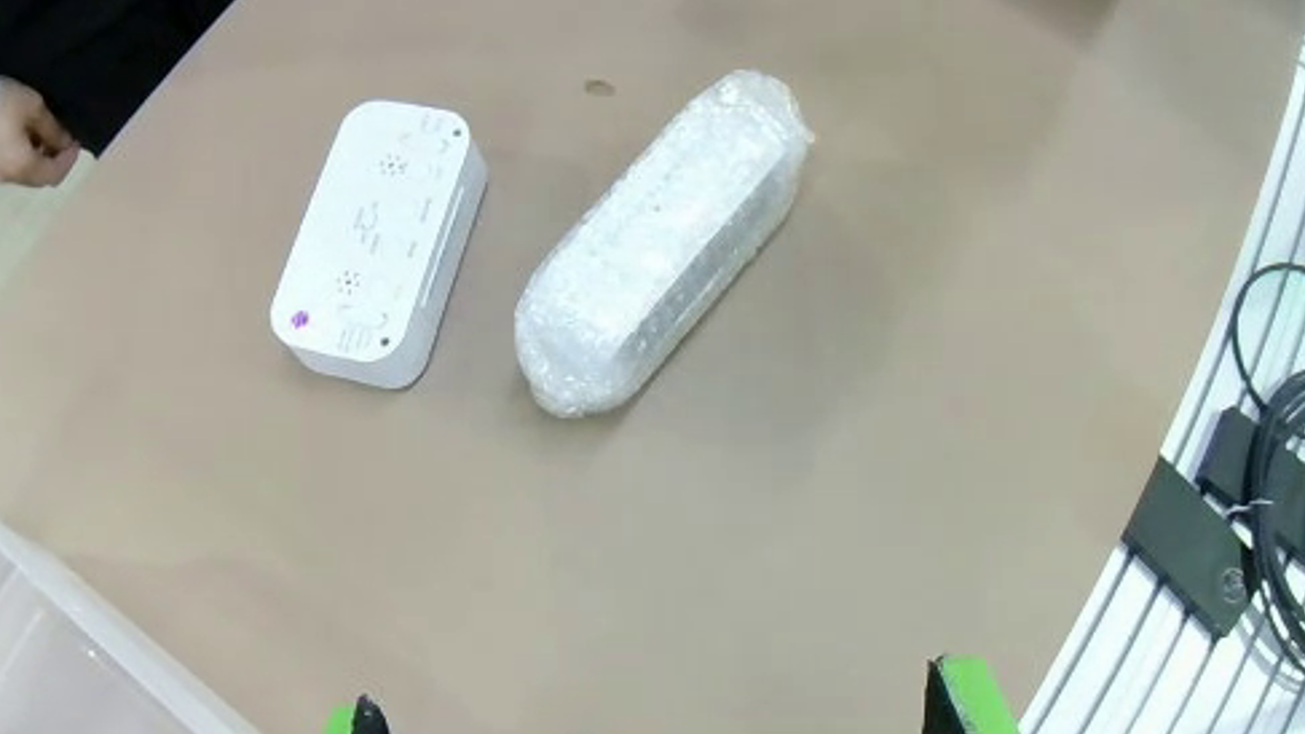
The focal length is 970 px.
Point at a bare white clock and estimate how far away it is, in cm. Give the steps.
Pixel: (379, 245)
Edge pixels: (303, 215), (455, 265)
Apparent size = √((455 − 303)² + (265 − 215)²) = 160 px
Actual size ≈ 8.0 cm
Depth = focal length × actual size / apparent size = 970 × 8.0 / 160 = 48.5 cm
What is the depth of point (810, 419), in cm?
46.0
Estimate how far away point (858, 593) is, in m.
0.439
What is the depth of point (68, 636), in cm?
45.9
